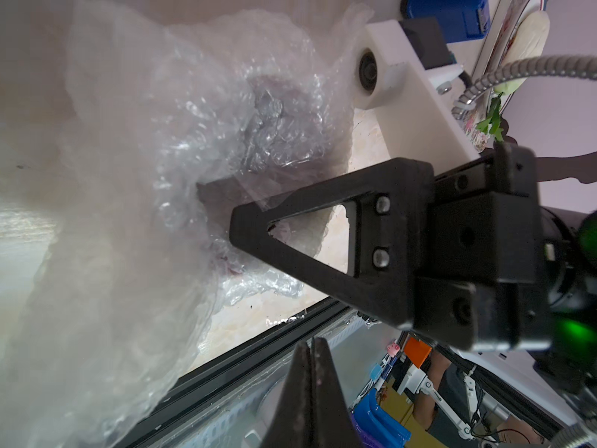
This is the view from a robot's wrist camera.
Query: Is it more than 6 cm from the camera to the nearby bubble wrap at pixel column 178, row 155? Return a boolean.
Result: True
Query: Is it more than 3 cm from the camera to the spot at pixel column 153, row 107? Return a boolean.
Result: True
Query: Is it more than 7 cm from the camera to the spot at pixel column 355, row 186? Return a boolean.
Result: True
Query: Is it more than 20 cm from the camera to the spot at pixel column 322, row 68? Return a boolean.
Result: False
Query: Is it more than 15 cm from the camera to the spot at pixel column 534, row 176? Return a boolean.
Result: False
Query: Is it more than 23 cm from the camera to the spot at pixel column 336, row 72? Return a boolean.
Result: False
